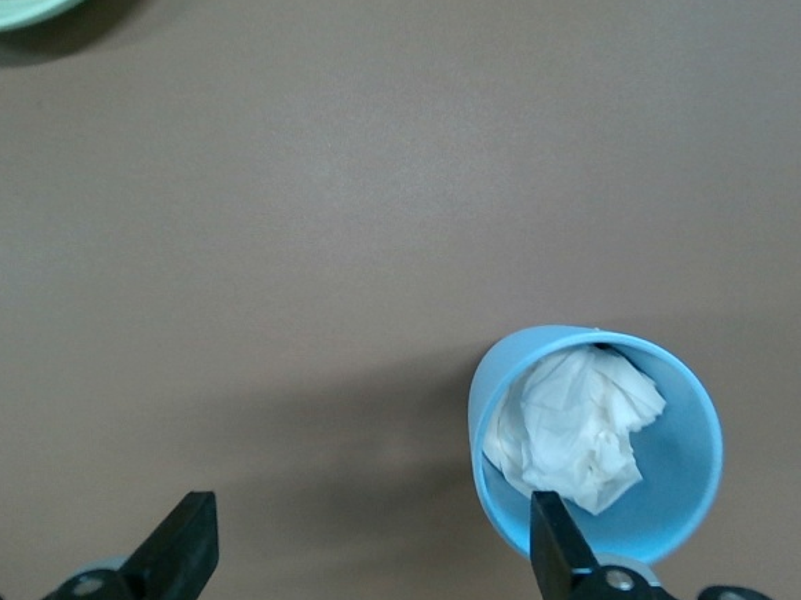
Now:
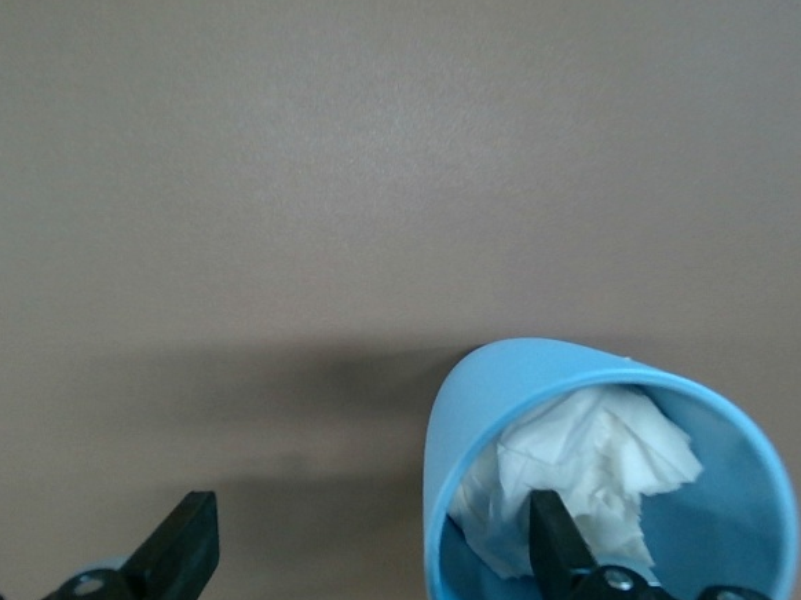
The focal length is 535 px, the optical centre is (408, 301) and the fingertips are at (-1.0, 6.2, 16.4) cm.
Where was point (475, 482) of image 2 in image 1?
[507, 434]
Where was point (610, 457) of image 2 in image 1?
[606, 407]
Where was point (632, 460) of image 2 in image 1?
[619, 404]
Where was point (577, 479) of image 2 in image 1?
[582, 422]
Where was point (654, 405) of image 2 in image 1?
[628, 362]
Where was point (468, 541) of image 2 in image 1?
[507, 479]
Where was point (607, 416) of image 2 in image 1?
[598, 375]
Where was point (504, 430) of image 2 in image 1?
[523, 389]
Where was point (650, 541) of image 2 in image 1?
[639, 464]
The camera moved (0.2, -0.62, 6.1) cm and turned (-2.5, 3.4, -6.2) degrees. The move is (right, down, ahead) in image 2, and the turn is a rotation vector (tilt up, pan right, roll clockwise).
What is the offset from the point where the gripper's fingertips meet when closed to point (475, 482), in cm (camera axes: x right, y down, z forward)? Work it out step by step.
In image 1: (507, 434)
Lens distortion: small
With the camera's turn undone = (507, 434) rotated by (2.5, -3.4, 6.2) degrees = (460, 416)
Shift in y = 416 - 482 = -66 px
Pixels from centre = 416 - 301 = 115 px
Depth = (focal length * move down - pixels from centre * move ahead) / shift = (535 * (-0.62) - 115 * 6.1) / (-66) = (-331.7 - 701.5) / (-66) = -1033.2 / (-66) = 15.7 cm
Right of the camera = (x - centre x) * depth / focal length = (475 - 408) * 15.7 / 535 = 2.0 cm
Down from the camera = (y - centre y) * depth / focal length = (482 - 301) * 15.7 / 535 = 5.3 cm
From the fingertips = (right, down, depth) - fingertips = (2.0, 5.3, 15.7) - (-1.0, 6.2, 16.4) = (3.0, -0.9, -0.7) cm
Would closing now pinch that exact spot? maybe
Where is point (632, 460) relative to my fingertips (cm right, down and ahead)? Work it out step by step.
In image 1: (619, 404)
Lens distortion: small
With the camera's turn undone = (619, 404) rotated by (2.5, -3.4, 6.2) degrees = (571, 398)
Shift in y = 398 - 460 = -62 px
Pixels from centre = 398 - 301 = 97 px
Depth = (focal length * move down - pixels from centre * move ahead) / shift = (535 * (-0.62) - 97 * 6.1) / (-62) = (-331.7 - 591.7) / (-62) = -923.4 / (-62) = 14.9 cm
Right of the camera = (x - centre x) * depth / focal length = (632 - 408) * 14.9 / 535 = 6.2 cm
Down from the camera = (y - centre y) * depth / focal length = (460 - 301) * 14.9 / 535 = 4.4 cm
From the fingertips = (right, down, depth) - fingertips = (6.2, 4.4, 14.9) - (-1.0, 6.2, 16.4) = (7.2, -1.8, -1.5) cm
Would closing now pinch that exact spot? no
